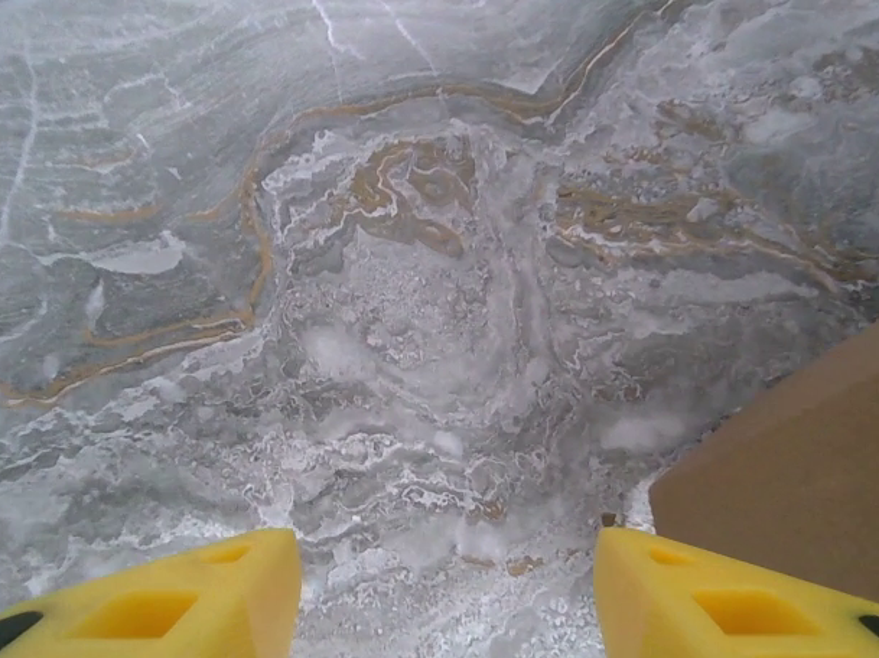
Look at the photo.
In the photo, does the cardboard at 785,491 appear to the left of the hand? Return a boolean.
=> false
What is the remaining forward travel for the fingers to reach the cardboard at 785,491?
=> 0.031 m
